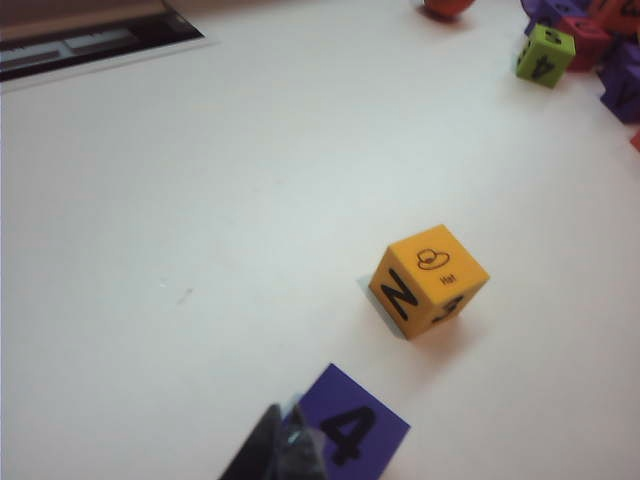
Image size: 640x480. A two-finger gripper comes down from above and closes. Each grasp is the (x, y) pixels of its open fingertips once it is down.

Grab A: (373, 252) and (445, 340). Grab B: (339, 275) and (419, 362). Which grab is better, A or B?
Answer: A

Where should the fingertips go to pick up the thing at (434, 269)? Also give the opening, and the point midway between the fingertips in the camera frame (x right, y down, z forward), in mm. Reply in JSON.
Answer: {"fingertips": [[386, 240], [462, 340]], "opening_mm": 89, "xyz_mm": [66, 32, 319]}

